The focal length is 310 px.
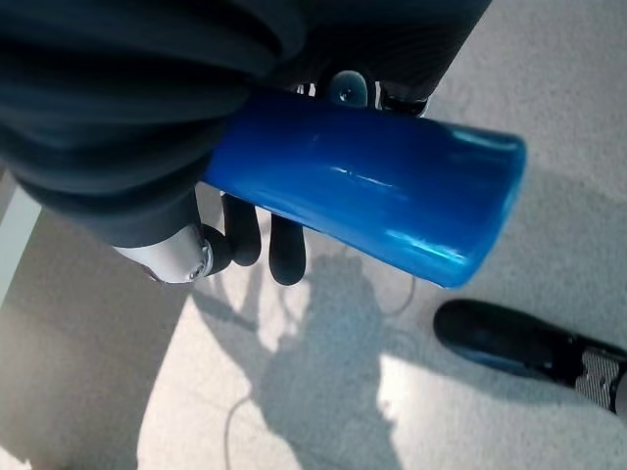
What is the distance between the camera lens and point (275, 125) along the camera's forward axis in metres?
0.086

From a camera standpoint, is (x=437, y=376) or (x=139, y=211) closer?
(x=139, y=211)

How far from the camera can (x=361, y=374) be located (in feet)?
1.306

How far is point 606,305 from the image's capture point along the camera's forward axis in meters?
0.361

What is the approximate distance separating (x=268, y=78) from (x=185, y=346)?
17.05 inches

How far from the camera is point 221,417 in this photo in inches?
16.55

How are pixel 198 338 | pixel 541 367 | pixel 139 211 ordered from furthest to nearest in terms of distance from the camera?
pixel 198 338 → pixel 541 367 → pixel 139 211

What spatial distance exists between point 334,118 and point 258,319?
378 mm

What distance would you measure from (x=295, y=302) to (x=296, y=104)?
1.168ft

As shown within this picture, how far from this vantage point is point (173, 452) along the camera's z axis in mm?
427

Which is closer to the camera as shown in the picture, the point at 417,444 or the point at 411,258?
the point at 411,258

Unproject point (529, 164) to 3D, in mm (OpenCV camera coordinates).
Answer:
(297, -111, 398)

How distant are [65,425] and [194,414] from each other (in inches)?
8.72

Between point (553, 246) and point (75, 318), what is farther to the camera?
point (75, 318)

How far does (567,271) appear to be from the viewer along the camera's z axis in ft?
1.228

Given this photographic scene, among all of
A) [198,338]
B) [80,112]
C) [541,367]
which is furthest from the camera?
[198,338]

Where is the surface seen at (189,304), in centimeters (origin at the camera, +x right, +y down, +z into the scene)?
(-15.9, 7.9, 45.1)

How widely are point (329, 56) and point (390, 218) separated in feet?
0.150

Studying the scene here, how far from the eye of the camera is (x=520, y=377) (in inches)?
14.46

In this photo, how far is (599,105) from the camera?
1.280 ft

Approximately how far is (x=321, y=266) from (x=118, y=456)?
15.83 inches

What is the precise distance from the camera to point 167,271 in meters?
0.099

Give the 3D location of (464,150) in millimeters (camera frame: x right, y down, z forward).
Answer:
(37, -22, 69)
